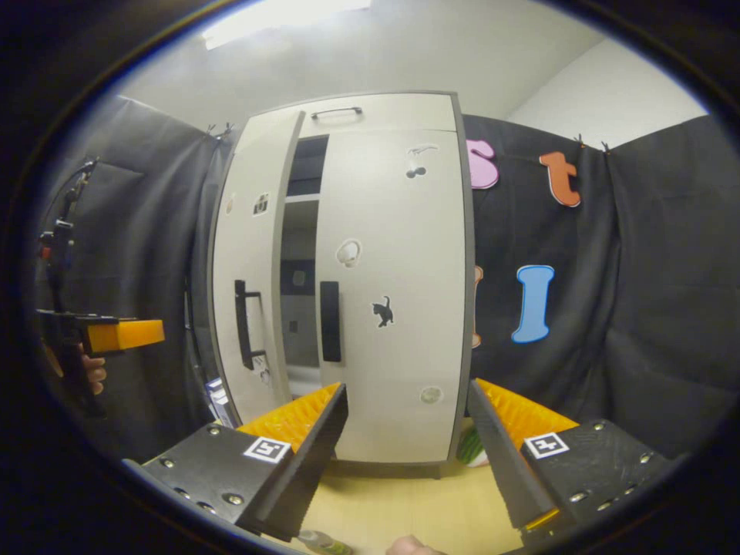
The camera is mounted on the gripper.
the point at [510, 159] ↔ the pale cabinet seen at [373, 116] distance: 22.9 inches.
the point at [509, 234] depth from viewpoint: 28.2 inches.
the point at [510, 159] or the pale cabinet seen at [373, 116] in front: The pale cabinet seen at [373, 116].
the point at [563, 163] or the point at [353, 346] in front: The point at [353, 346].
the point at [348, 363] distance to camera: 16.4 inches.
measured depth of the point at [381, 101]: 16.5 inches.
